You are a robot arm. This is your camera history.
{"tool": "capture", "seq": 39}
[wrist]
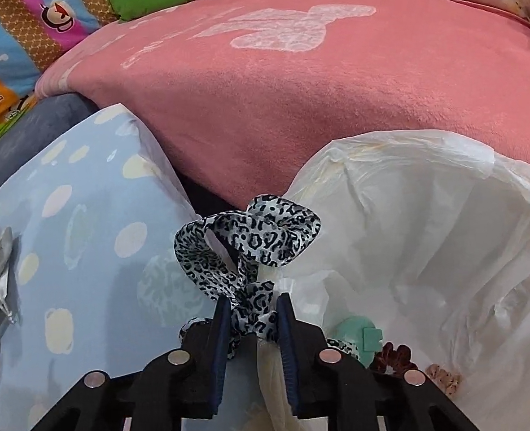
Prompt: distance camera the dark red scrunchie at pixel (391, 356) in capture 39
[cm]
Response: 28.4 cm

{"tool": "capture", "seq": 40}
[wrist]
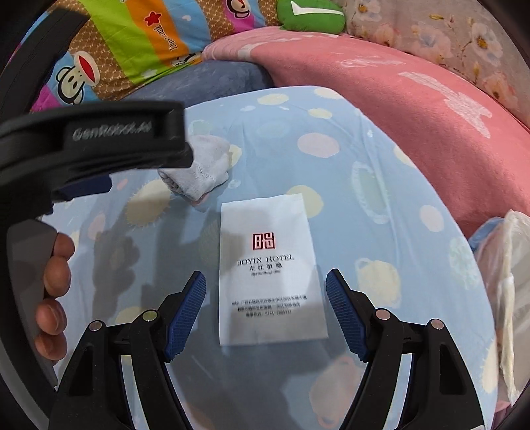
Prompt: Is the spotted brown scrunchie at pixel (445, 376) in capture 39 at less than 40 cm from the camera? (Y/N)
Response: Y

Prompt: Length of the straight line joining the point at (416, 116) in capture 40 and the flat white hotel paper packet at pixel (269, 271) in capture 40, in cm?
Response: 32.1 cm

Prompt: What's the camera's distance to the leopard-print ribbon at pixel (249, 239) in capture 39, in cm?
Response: 12.9 cm

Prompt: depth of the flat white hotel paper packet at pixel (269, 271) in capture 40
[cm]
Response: 14.0 cm

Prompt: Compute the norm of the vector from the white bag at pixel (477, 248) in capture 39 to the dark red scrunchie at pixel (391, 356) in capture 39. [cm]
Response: 17.1 cm

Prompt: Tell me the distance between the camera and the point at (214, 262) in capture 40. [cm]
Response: 14.9 cm

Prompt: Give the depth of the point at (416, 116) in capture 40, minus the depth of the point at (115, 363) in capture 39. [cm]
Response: 10.0 cm

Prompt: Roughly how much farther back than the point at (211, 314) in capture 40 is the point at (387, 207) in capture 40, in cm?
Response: 3.0 cm

